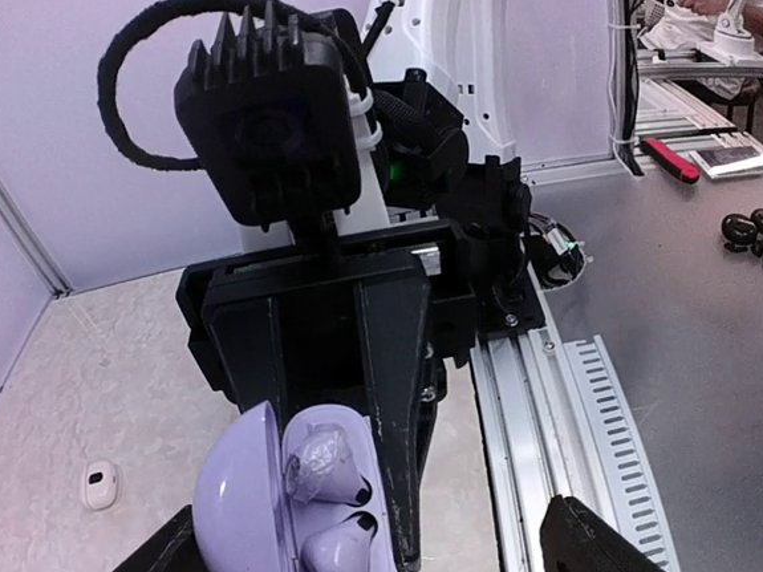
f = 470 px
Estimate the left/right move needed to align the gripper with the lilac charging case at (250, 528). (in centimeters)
left: 2.5
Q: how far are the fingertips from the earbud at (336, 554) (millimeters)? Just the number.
16
